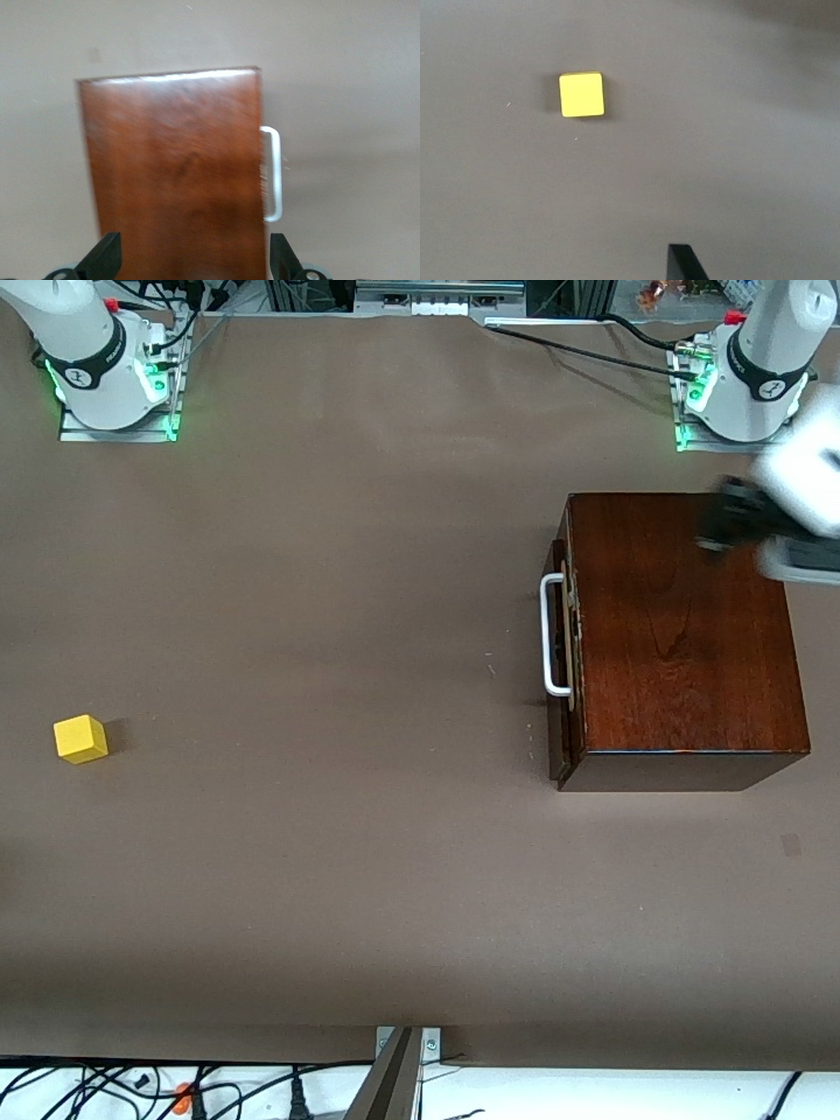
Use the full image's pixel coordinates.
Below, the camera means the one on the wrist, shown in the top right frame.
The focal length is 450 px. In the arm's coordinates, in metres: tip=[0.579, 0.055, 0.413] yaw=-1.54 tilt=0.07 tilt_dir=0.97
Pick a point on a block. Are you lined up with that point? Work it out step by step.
Block: at (581, 95)
Going straight down, the gripper lands at: (577, 115)
Offset right in the image ~ 0.007 m
Offset up in the image ~ 0.030 m
Image right, in the arm's axes = (cos(yaw), sin(yaw)) = (cos(-1.54), sin(-1.54)) = (0.031, -1.000)
Image up, in the arm's axes = (-sin(yaw), cos(yaw)) = (1.000, 0.031)
Move = offset right * image right + offset up * image up = 0.007 * (0.031, -1.000) + 0.030 * (1.000, 0.031) = (0.030, -0.006) m
Goal = tip + move = (0.579, 0.055) + (0.030, -0.006) = (0.609, 0.049) m
Length of the move = sqrt(0.030**2 + (-0.006)**2) = 0.031 m
Lined up (within 0.02 m)? 0.031 >= 0.02, so no
